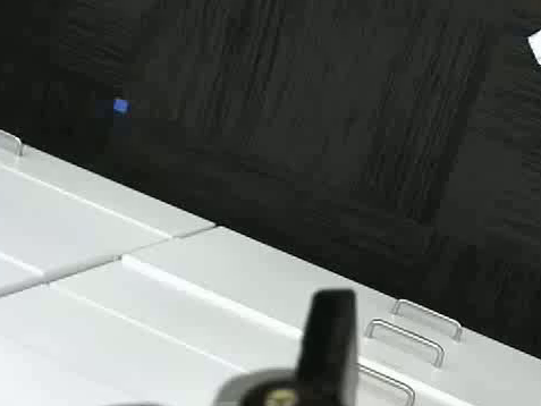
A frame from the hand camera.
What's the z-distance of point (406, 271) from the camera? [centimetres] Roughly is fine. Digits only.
146
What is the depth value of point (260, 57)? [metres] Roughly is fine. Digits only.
1.51
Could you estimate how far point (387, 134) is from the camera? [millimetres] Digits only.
1436
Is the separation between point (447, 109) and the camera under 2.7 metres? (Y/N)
Y
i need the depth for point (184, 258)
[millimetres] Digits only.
1240
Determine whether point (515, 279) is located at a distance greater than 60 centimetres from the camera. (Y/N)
Y
